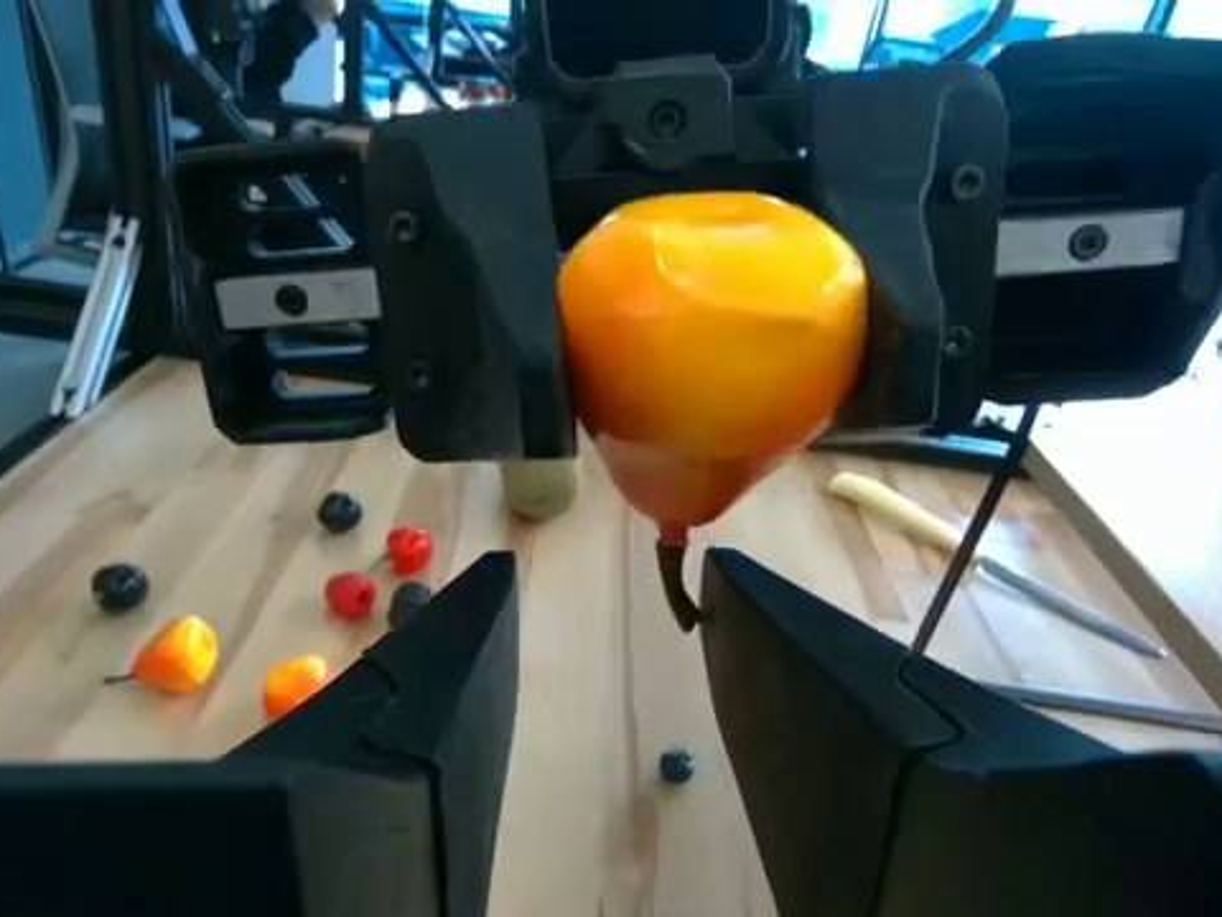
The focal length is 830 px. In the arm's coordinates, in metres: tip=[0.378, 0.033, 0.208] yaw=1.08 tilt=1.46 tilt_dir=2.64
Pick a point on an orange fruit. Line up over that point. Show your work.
Orange fruit: pixel (714, 284)
Spot straight below the gripper: (625, 594)
Error right in the image ≈ 0.000 m
Error up in the image ≈ -0.019 m (measured in the arm's xy plane; from this camera angle, the point appears above the landing spot)
Image right, in the arm's axes = (cos(yaw), sin(yaw)) = (cos(1.08), sin(1.08)) = (0.471, 0.882)
Image up, in the arm's axes = (-sin(yaw), cos(yaw)) = (-0.882, 0.471)
Move = error right × image right + error up × image up = 0.000 × (0.471, 0.882) + (-0.019) × (-0.882, 0.471) = (0.017, -0.009) m
New position = tip + move = (0.378, 0.033) + (0.017, -0.009) = (0.395, 0.024) m
Distance to move = √(0.017² + (-0.009)²) = 0.019 m
Lined up before the move (within 0.02 m)? 0.019 < 0.02, so yes
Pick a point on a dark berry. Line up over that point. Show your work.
Dark berry: pixel (120, 584)
Spot straight below the gripper: (625, 594)
Error right in the image ≈ -0.199 m
Error up in the image ≈ 0.235 m
Image right, in the arm's axes = (cos(yaw), sin(yaw)) = (cos(1.08), sin(1.08)) = (0.471, 0.882)
Image up, in the arm's axes = (-sin(yaw), cos(yaw)) = (-0.882, 0.471)
Move = error right × image right + error up × image up = -0.199 × (0.471, 0.882) + 0.235 × (-0.882, 0.471) = (-0.301, -0.065) m
New position = tip + move = (0.378, 0.033) + (-0.301, -0.065) = (0.077, -0.032) m
Distance to move = √((-0.301)² + (-0.065)²) = 0.308 m
Lined up before the move (within 0.02 m)? 0.308 ≥ 0.02, so no
